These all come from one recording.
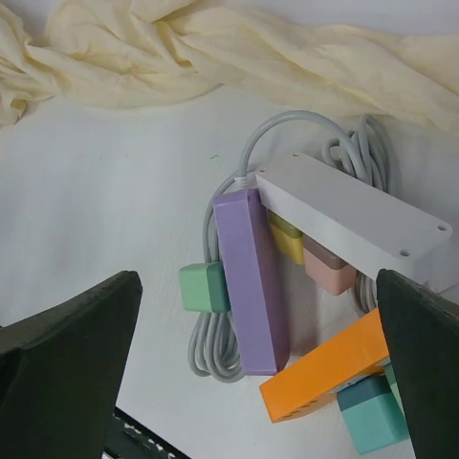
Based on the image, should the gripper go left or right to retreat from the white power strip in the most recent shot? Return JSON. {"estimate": "left"}
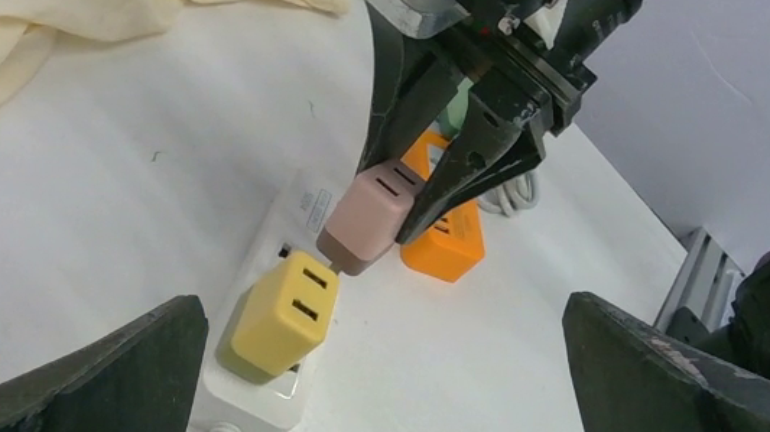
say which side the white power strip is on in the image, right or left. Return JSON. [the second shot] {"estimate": "left"}
